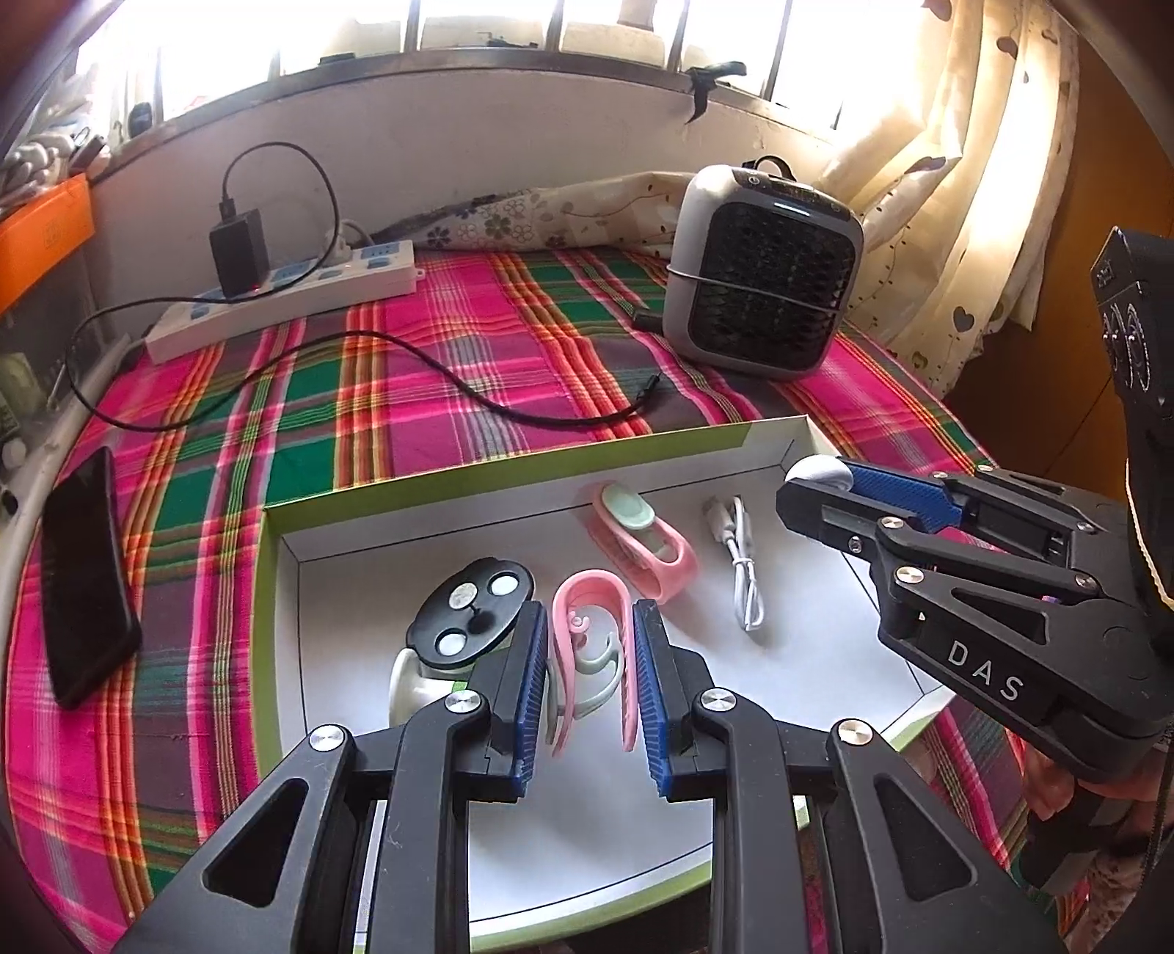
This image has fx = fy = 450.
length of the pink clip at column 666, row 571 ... 4.9 cm.
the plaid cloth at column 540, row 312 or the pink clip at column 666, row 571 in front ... The pink clip.
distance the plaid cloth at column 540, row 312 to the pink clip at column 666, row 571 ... 23.4 cm.
